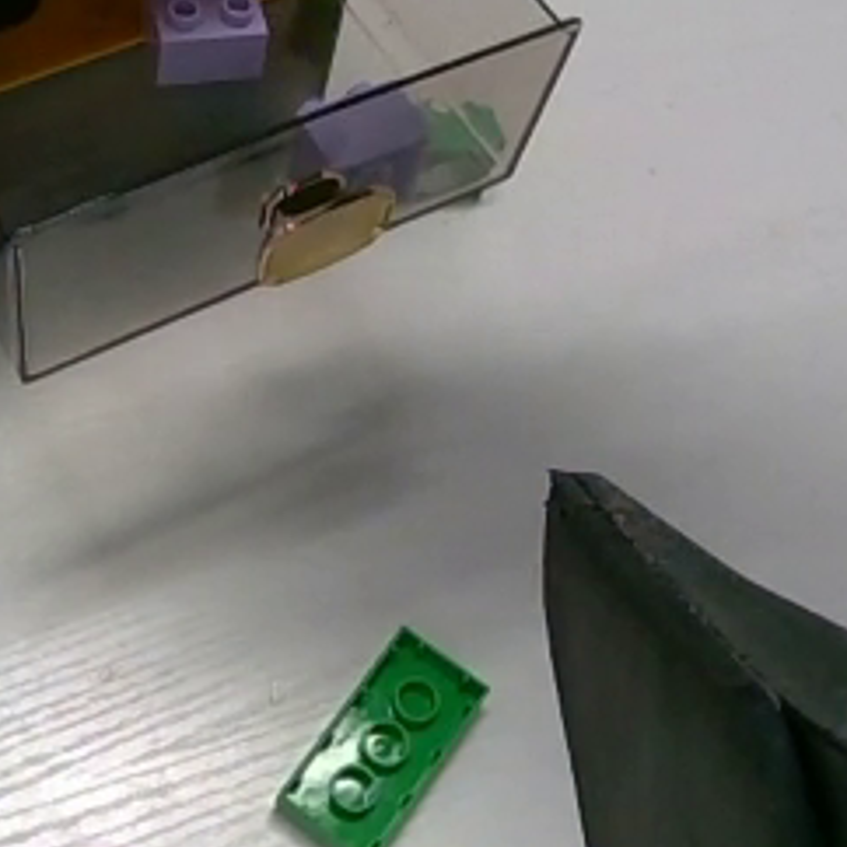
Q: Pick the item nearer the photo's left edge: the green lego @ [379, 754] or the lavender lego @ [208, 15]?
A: the lavender lego
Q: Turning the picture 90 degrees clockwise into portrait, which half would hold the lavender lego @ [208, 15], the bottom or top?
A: top
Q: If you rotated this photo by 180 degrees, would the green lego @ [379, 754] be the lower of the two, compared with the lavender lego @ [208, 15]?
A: no
